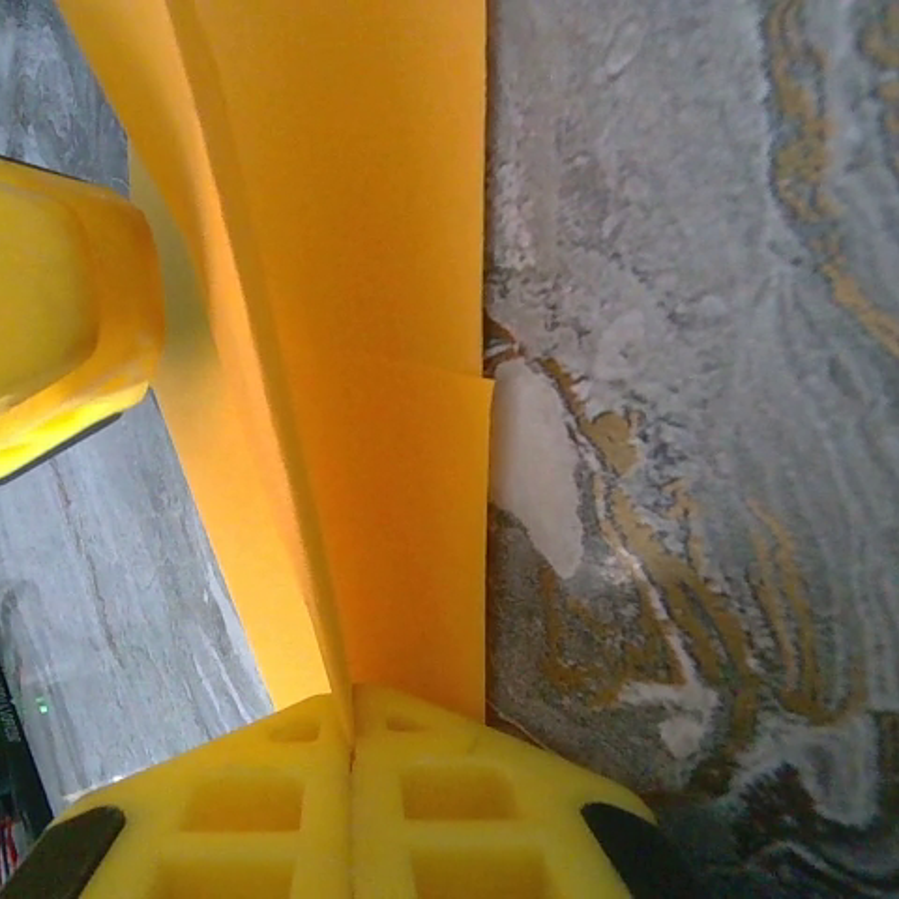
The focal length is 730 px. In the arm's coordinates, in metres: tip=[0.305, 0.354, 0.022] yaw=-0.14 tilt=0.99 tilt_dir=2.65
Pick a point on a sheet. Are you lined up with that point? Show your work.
Sheet: at (364, 281)
Going straight down, the gripper lands at: (400, 709)
Gap right in the picture ~ 0.002 m
Gap up in the picture ~ 0.056 m
Picture right, in the arm's axes = (cos(yaw), sin(yaw)) = (cos(-0.14), sin(-0.14)) = (0.990, -0.140)
Picture up, in the arm's axes = (-sin(yaw), cos(yaw)) = (0.140, 0.990)
Move = gap right * picture right + gap up * picture up = 0.002 * (0.990, -0.140) + 0.056 * (0.140, 0.990) = (0.010, 0.055) m
Target = tip + move = (0.305, 0.354) + (0.010, 0.055) = (0.315, 0.409) m
Length of the move = sqrt(0.010**2 + 0.055**2) = 0.056 m
Lined up (within 0.02 m)? 0.056 >= 0.02, so no
